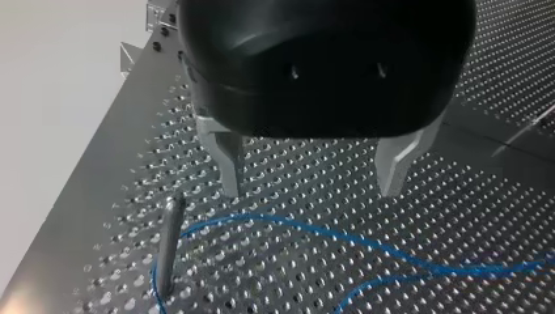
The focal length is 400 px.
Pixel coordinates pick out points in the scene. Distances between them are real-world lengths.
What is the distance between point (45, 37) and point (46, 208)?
24.8 cm

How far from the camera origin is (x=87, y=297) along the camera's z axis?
32.1 cm

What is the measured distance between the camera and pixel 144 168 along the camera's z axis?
39.8 centimetres

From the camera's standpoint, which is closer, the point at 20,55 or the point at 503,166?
the point at 20,55

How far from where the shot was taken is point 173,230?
23.8 centimetres

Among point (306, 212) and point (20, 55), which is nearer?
point (306, 212)

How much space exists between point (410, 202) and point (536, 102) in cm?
37.3

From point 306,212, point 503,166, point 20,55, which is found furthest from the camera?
point 503,166

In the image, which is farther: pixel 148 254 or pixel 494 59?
pixel 494 59

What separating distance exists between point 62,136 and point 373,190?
0.341 meters

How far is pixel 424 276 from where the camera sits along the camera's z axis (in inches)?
16.66

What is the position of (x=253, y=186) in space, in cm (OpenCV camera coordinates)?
(-3.1, 1.8, 42.2)

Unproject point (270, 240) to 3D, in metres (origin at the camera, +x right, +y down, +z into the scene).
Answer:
(-0.012, 0.071, 0.396)

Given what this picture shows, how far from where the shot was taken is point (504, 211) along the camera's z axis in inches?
20.14

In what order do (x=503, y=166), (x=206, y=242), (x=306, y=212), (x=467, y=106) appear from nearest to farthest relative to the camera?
(x=206, y=242)
(x=306, y=212)
(x=503, y=166)
(x=467, y=106)

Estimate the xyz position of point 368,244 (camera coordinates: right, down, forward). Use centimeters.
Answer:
(9.0, 7.8, 41.4)

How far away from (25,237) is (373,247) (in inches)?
12.87

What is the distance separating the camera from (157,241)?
1.195ft

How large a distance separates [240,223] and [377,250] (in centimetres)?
15.0

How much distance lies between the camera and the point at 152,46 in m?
0.488

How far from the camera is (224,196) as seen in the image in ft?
1.326

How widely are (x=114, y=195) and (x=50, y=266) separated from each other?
79mm

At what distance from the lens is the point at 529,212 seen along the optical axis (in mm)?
523
